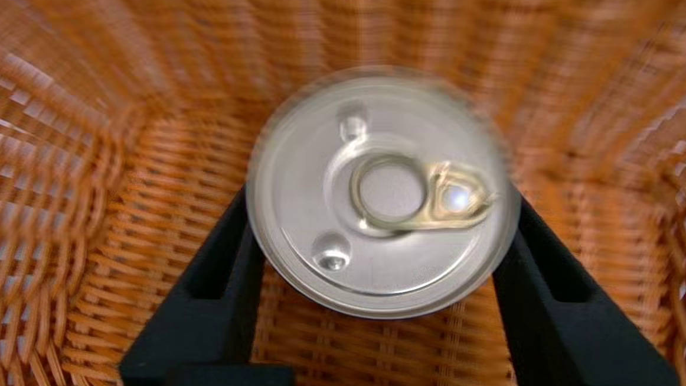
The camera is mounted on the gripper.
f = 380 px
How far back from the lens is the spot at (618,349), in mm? 69
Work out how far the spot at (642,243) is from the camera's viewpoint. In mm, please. 153
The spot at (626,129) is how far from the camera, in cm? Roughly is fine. 15
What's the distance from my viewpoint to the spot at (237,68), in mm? 160
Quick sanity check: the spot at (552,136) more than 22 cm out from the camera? nope
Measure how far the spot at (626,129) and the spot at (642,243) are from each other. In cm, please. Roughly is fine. 5
